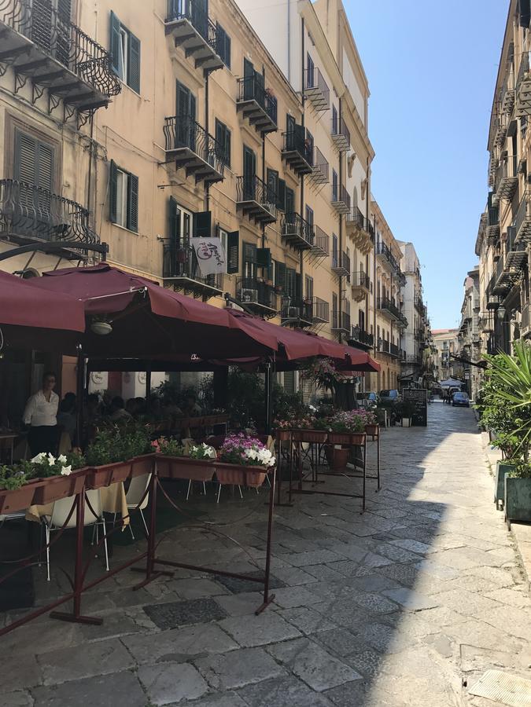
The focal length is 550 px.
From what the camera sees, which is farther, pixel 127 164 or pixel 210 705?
pixel 127 164

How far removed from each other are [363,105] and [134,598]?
3561 cm

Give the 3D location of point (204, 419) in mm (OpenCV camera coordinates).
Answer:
(-1100, 1193, 9945)

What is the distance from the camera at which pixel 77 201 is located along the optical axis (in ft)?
33.2

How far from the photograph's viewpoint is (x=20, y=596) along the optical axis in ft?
12.9

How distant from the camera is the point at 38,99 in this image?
927cm

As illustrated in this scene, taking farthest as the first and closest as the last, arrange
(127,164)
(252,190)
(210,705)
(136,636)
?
(252,190), (127,164), (136,636), (210,705)

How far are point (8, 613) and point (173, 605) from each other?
1.09 meters

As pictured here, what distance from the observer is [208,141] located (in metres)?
14.6

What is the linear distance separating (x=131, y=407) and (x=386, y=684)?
304 inches

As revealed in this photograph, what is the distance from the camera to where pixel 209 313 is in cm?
489

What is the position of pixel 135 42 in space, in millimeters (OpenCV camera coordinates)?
(-2805, -6724, 11836)

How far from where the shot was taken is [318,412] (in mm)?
9953

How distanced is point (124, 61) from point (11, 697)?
12009 millimetres

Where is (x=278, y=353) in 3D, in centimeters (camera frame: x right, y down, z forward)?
(21, 1, 874)

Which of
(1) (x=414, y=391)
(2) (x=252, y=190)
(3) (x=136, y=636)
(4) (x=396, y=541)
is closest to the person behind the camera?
(3) (x=136, y=636)

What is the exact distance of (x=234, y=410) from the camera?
1255 cm

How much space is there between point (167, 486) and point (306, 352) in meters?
2.83

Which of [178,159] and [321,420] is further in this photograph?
[178,159]

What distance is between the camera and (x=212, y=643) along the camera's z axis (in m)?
3.33

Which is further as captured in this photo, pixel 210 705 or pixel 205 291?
pixel 205 291

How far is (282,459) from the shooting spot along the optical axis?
965 centimetres

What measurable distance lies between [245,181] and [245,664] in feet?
51.6
